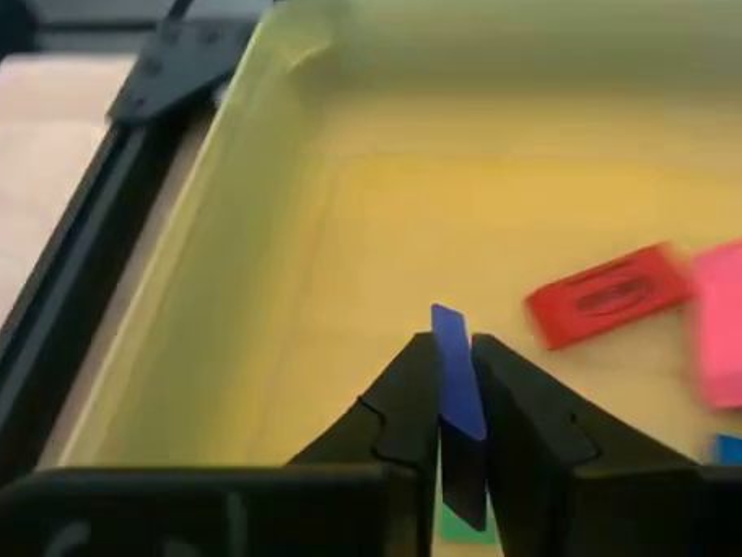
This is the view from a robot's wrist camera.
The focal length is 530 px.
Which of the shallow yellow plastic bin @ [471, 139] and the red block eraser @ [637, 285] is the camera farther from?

The shallow yellow plastic bin.

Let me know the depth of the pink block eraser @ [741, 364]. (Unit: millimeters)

154 mm.

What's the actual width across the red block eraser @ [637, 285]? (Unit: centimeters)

2.1 cm.

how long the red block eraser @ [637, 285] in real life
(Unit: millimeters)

50 mm.

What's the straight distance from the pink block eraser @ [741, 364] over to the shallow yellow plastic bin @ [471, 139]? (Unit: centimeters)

12.5 cm.

